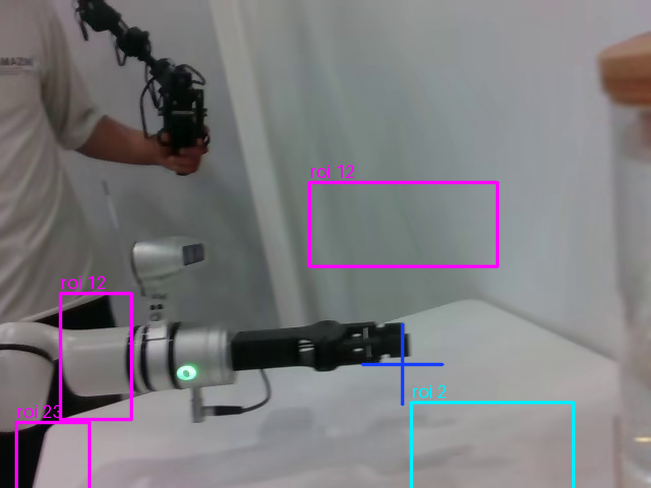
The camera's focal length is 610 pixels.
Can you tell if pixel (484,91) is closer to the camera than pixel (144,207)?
Yes
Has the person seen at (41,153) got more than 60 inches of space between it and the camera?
No
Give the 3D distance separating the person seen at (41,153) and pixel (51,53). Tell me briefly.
Just about 8.0 inches.
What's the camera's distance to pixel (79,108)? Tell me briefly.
Depth: 48.3 inches.
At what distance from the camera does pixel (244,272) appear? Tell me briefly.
Somewhere near 78.5 inches.
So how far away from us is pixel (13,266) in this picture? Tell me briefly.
42.1 inches.
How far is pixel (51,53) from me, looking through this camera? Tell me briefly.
Somewhere near 46.1 inches.
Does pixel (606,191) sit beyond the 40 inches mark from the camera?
No
